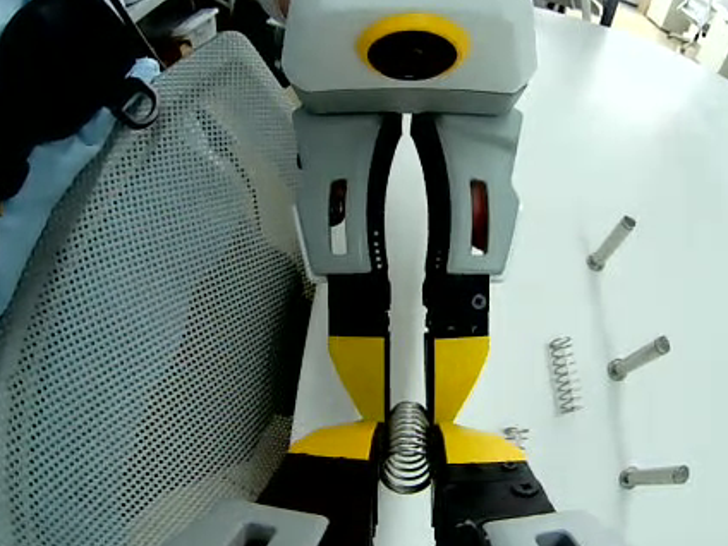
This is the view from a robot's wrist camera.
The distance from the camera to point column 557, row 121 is 0.34 metres.
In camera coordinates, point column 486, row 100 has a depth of 0.10 metres.
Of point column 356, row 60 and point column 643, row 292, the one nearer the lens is point column 356, row 60.
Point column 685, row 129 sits 0.35 metres from the camera.
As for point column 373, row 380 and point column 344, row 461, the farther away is point column 373, row 380.
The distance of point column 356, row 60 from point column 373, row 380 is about 0.11 metres.
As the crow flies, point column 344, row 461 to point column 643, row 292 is 0.28 metres.
